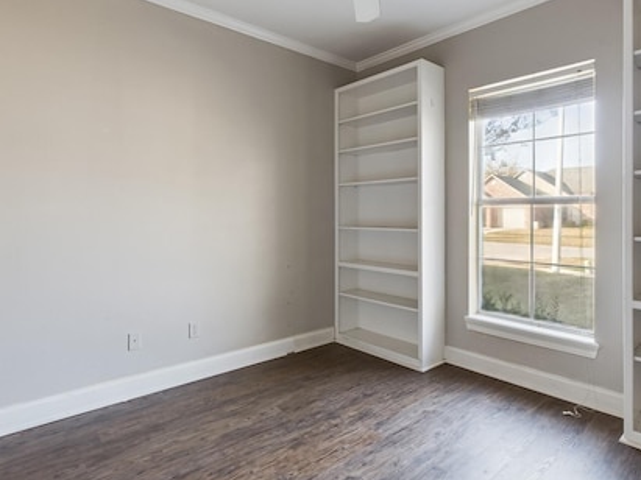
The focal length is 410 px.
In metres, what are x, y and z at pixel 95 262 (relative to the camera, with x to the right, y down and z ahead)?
(-1.46, 0.14, 2.92)

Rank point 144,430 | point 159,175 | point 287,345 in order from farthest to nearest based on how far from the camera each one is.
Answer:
point 287,345, point 159,175, point 144,430

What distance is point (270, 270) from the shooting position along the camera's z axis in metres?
3.76

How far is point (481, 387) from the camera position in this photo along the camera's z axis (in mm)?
2973

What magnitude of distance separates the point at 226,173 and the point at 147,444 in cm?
197

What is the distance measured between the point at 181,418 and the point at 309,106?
109 inches

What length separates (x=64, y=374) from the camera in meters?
2.84

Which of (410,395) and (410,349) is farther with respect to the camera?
(410,349)

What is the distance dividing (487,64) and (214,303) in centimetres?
286

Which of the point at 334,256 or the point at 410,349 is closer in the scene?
the point at 410,349

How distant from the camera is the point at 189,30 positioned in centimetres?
321

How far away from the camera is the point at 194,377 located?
333 centimetres

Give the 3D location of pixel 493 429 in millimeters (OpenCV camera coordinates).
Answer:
(1035, 1116, 2413)

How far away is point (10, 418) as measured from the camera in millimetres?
2667

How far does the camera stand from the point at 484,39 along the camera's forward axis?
3077mm

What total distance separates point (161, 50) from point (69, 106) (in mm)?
754

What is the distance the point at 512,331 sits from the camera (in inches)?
117

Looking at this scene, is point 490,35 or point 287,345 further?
point 287,345

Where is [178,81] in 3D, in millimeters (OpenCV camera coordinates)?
(-1044, -1197, 3187)

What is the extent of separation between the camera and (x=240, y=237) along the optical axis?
3578 millimetres

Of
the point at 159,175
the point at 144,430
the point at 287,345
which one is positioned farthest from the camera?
the point at 287,345

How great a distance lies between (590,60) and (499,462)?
8.15 ft

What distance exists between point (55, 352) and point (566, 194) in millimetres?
3487
